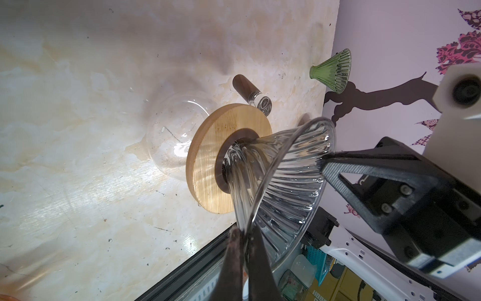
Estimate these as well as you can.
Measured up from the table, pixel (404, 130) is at 9 inches.
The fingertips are 7 inches off the table.
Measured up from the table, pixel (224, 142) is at 5 inches.
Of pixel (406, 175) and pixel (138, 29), pixel (138, 29) is lower.
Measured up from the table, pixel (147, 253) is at 0 inches.
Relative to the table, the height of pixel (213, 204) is 5 inches.
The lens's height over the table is 9 inches.
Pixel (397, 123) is 8 inches above the table.
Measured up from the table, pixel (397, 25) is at 5 inches.
